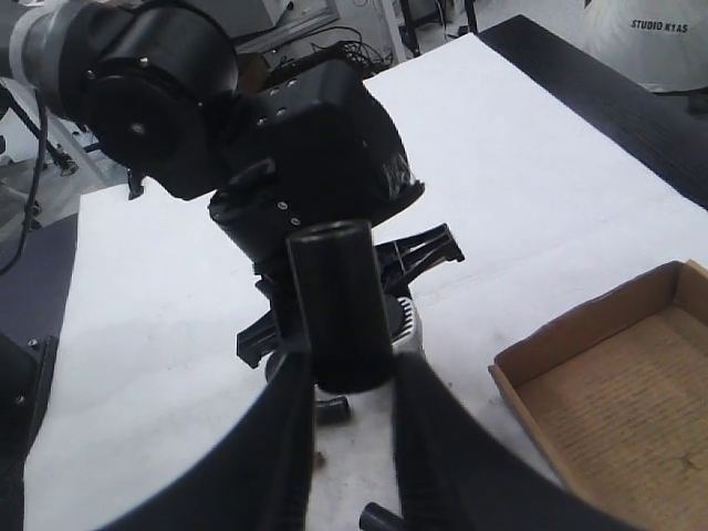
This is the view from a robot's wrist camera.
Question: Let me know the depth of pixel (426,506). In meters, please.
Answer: It's 0.083 meters away.

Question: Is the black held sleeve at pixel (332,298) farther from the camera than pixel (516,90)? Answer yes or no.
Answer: No

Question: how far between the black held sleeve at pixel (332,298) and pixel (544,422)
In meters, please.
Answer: 0.296 meters or so.

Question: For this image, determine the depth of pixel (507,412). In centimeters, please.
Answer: About 36.9 centimeters from the camera.

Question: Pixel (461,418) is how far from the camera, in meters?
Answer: It's about 0.088 meters away.

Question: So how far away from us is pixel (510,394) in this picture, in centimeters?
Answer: About 33.3 centimeters.

